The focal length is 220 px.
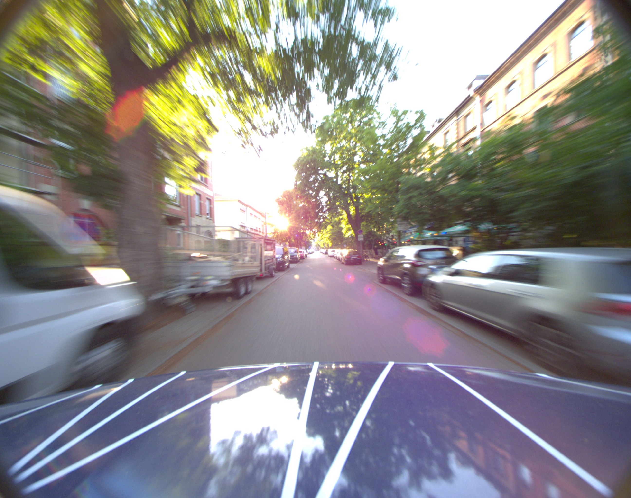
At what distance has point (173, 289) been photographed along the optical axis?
231 inches

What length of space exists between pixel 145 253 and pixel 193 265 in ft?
4.62

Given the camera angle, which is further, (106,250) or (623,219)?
(623,219)

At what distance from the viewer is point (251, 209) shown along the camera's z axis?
40.6 meters

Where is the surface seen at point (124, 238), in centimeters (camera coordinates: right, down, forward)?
(-380, -26, 439)

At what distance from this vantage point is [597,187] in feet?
19.8

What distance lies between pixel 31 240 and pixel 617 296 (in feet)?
18.0

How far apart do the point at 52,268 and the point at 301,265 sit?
22.6m

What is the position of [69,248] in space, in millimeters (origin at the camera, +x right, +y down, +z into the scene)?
(-4213, -49, 3775)

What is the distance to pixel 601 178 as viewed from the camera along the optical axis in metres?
4.98

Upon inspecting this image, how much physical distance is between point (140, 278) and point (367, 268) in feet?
52.5

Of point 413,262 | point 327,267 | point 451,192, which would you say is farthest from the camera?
point 327,267

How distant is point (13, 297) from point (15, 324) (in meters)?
0.47

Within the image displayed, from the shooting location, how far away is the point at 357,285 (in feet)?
32.9

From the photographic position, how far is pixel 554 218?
6789 millimetres

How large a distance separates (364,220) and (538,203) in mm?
20181

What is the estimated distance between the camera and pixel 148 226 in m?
4.68

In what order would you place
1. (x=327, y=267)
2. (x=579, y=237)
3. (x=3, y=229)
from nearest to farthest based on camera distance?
(x=3, y=229)
(x=579, y=237)
(x=327, y=267)

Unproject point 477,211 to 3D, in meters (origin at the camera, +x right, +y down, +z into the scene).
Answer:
(7.22, -1.79, 9.92)

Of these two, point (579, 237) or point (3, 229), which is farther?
point (579, 237)

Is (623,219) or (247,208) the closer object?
(623,219)

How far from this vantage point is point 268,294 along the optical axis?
8.50 meters

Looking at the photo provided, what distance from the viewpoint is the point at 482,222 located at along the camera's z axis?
32.0ft
